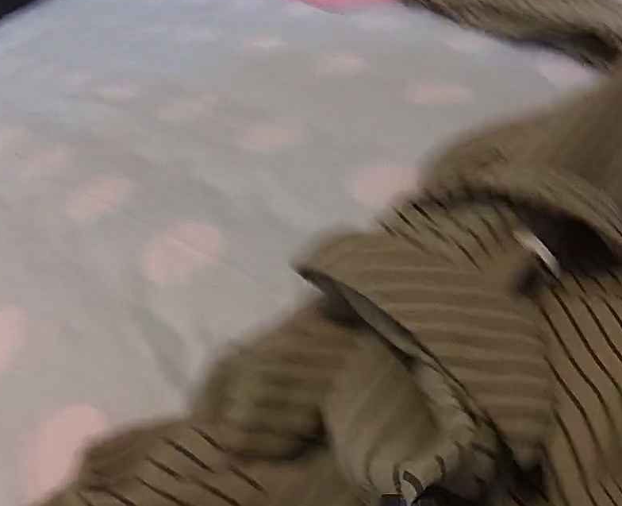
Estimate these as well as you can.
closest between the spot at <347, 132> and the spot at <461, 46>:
the spot at <347, 132>
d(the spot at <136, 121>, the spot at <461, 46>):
16 inches
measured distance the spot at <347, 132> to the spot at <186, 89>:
10 inches
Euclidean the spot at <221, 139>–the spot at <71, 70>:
18 inches
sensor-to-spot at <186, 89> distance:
29 inches
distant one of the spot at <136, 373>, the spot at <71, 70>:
the spot at <71, 70>
